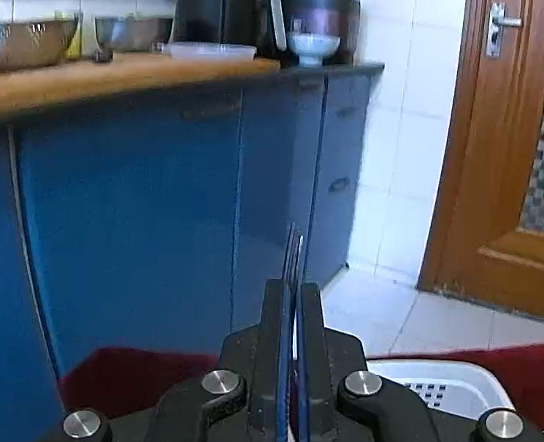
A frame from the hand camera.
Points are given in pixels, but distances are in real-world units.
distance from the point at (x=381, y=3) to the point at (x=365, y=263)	0.97 metres
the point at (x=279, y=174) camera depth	1.04 metres
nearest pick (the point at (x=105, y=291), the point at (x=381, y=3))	the point at (x=105, y=291)
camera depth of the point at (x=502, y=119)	1.28 metres
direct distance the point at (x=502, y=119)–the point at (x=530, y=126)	0.10 metres
